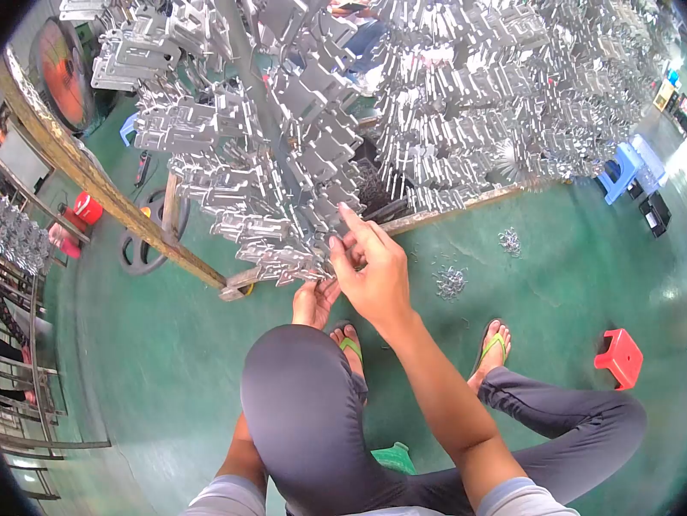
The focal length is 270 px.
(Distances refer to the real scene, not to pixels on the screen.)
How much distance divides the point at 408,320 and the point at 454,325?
0.51m

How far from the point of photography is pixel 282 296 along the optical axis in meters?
0.85

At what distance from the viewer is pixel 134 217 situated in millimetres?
350

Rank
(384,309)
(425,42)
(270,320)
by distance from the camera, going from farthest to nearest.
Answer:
(270,320) > (425,42) > (384,309)

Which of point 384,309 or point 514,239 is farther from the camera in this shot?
point 514,239

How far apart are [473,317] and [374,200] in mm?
519

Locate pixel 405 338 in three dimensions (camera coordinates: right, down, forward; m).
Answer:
(0.075, 0.098, 0.306)

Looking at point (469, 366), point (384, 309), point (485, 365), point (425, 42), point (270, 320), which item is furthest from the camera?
point (270, 320)

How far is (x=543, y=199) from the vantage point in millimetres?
882

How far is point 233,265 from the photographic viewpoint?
0.98 meters

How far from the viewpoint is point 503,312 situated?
723 mm

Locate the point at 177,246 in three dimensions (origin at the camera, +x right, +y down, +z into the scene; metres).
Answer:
(-0.350, -0.022, 0.478)

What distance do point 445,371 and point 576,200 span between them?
1220mm

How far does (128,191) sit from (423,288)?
159.9cm

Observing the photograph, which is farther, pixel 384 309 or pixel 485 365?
pixel 485 365

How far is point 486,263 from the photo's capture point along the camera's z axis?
2.635 feet

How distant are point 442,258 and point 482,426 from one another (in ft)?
2.02

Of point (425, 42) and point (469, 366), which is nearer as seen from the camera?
point (425, 42)

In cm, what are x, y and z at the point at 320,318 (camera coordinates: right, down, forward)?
(-4.6, 12.0, 51.9)

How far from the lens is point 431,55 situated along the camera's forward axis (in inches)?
14.69

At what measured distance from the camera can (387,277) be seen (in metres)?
0.29

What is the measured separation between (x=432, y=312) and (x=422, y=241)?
0.24m

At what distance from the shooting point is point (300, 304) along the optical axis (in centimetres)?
50.1
